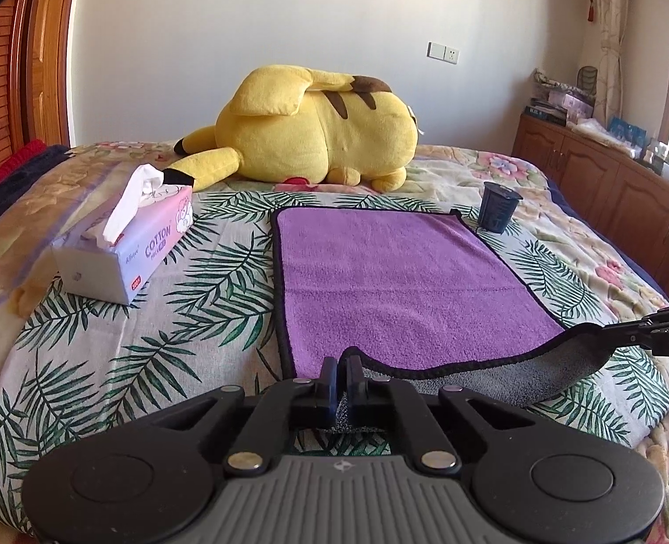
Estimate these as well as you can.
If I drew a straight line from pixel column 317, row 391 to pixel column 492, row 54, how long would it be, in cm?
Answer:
189.7 centimeters
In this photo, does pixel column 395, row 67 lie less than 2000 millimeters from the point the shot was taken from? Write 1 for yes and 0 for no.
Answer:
1
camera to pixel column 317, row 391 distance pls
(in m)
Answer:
0.099 meters
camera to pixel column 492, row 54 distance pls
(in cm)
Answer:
130.5 centimeters
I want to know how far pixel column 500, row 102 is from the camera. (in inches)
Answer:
57.6 inches
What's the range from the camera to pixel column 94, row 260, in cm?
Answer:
21.2 centimeters
